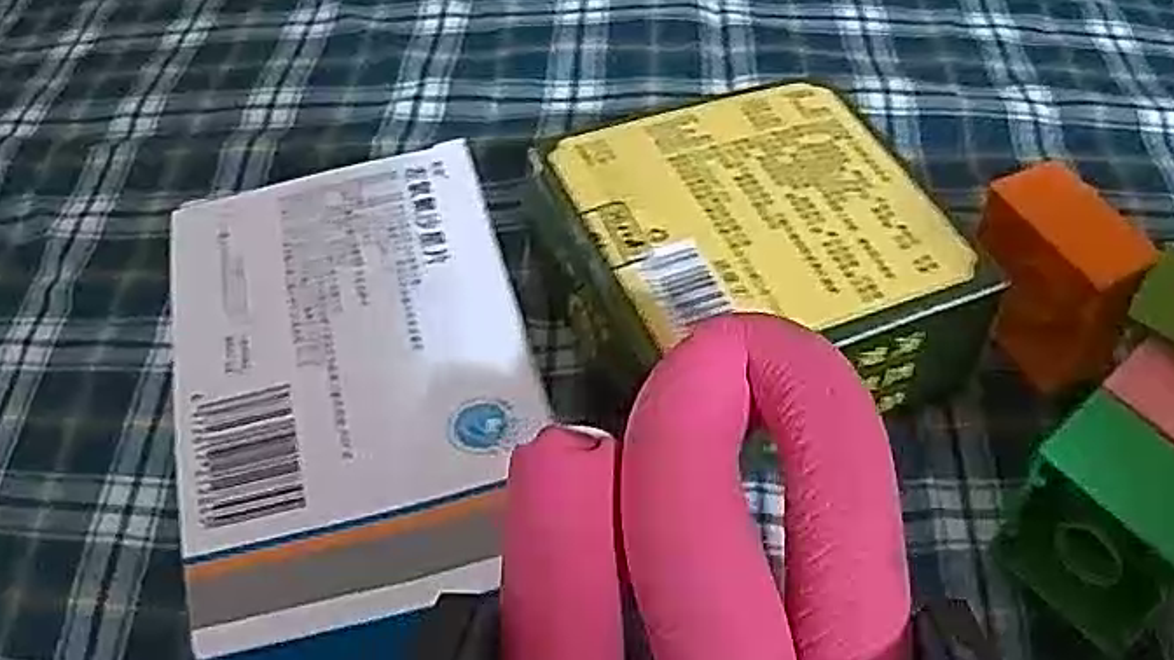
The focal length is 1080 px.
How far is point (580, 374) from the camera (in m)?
0.202
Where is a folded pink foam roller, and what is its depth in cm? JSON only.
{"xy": [711, 641], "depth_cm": 10.8}
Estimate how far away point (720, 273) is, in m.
0.176
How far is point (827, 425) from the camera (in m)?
0.127
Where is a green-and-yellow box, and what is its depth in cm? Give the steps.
Location: (762, 226)
Endpoints: (532, 190), (997, 275)
Size in pixels = sqrt((997 - 532)^2 + (275 - 190)^2) = 473 px
Real size: about 8.4 cm
Depth = focal length * real size / size in pixels = 1080 * 8.4 / 473 = 19.2 cm
